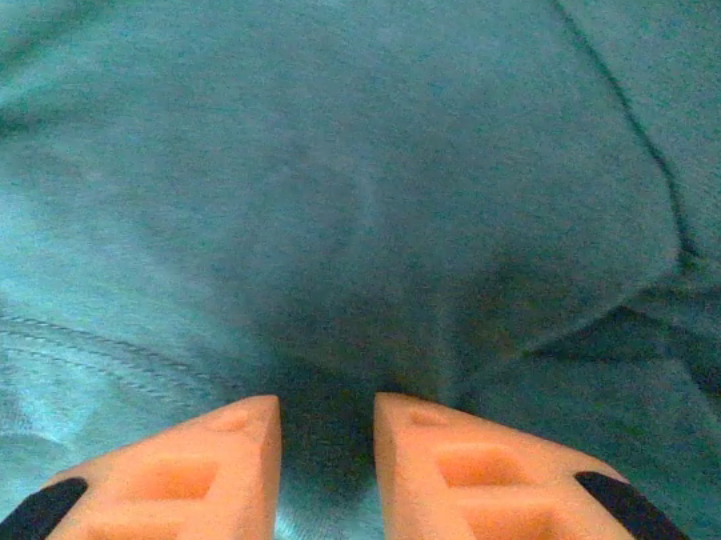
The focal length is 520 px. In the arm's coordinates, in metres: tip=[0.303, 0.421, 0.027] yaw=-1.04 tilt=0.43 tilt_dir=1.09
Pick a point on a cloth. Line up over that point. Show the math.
Cloth: at (319, 154)
Where the gripper would land: (333, 405)
Error right in the image: about 0.001 m
Error up in the image: about 0.047 m
Image right, in the arm's axes = (cos(yaw), sin(yaw)) = (cos(-1.04), sin(-1.04)) = (0.506, -0.862)
Image up, in the arm's axes = (-sin(yaw), cos(yaw)) = (0.862, 0.506)
Move = error right * image right + error up * image up = 0.001 * (0.506, -0.862) + 0.047 * (0.862, 0.506) = (0.041, 0.023) m
Target = tip + move = (0.303, 0.421) + (0.041, 0.023) = (0.344, 0.444) m
Distance to move = sqrt(0.041^2 + 0.023^2) = 0.047 m
Lined up to begin with (within 0.02 m)? 0.047 >= 0.02, so no
